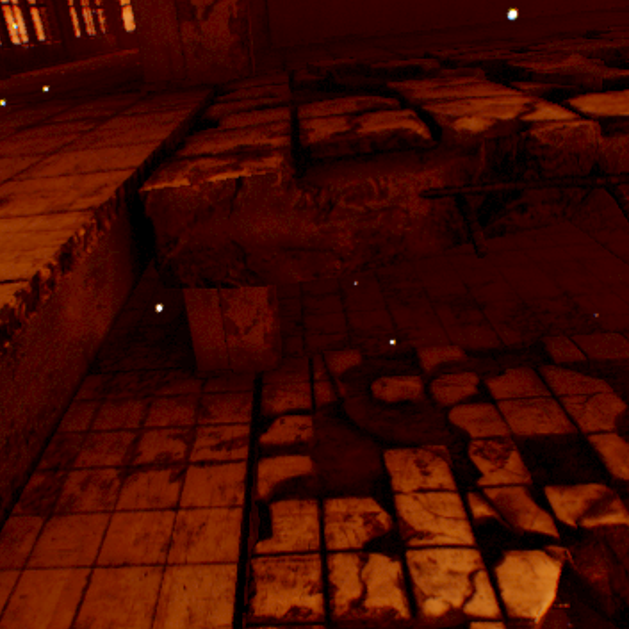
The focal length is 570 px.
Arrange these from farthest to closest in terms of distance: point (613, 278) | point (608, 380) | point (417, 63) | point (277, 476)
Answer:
point (613, 278) → point (608, 380) → point (277, 476) → point (417, 63)

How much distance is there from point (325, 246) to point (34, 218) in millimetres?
975

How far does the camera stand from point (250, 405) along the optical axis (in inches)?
230

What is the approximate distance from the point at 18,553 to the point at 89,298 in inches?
144

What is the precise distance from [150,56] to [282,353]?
135 inches

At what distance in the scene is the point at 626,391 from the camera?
5.83 metres

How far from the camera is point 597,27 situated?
21.3 feet

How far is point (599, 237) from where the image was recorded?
9.34 m

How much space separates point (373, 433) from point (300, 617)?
6.67 feet

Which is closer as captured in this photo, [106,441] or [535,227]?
[535,227]

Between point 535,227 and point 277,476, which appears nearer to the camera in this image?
point 535,227

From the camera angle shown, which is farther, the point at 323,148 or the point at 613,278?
the point at 613,278

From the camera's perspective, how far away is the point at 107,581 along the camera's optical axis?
396 cm

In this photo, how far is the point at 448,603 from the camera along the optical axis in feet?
12.4

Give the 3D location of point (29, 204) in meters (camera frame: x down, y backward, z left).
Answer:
(-0.38, -1.88, 0.99)

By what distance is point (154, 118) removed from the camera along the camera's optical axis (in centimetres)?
351

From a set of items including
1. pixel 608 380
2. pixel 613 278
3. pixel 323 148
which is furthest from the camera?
pixel 613 278

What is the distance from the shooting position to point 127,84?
6.09 m

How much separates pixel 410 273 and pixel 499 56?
4.38 m

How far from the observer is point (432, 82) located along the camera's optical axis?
3604 millimetres

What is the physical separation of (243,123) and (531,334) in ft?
16.3

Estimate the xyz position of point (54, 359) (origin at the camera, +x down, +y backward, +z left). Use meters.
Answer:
(0.11, -1.33, 0.64)

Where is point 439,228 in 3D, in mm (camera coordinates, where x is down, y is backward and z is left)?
(-310, -2197, -448)
